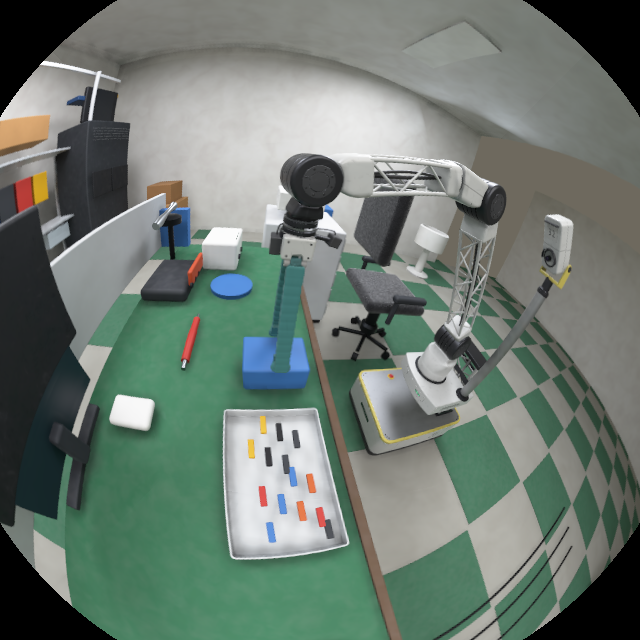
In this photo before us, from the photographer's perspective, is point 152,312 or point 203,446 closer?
point 203,446

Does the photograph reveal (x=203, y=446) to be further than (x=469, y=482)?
No

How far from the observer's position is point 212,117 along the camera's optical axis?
2281mm

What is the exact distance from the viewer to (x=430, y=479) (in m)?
1.131

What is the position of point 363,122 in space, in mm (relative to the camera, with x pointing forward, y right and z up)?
(2777, 730, 3316)

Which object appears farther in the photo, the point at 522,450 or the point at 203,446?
the point at 522,450

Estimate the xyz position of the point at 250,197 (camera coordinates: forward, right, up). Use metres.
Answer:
(3.357, -1.174, 2.070)

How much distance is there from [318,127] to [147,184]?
120.27 inches

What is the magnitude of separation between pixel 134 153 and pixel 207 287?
3968mm

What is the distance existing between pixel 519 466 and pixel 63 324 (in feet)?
9.322

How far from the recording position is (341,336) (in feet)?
6.846

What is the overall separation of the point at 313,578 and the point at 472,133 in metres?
6.114

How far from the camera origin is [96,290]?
1.670 feet

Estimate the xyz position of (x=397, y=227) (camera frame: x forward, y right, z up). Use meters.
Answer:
(1.139, 0.427, 0.510)

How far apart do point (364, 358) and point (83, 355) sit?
246.9 centimetres

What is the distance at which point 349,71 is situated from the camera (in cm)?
209.1

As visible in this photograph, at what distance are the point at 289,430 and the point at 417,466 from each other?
3.968 feet

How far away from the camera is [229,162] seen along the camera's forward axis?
2.875 meters

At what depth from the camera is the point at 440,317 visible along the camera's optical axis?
2837 millimetres

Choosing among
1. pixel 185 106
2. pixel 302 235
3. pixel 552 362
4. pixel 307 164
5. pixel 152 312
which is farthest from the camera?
pixel 552 362

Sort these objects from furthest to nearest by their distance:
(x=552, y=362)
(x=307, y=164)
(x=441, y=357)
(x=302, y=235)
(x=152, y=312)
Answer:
(x=552, y=362)
(x=441, y=357)
(x=152, y=312)
(x=302, y=235)
(x=307, y=164)

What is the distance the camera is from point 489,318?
3319 mm

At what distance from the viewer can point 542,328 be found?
13.116ft
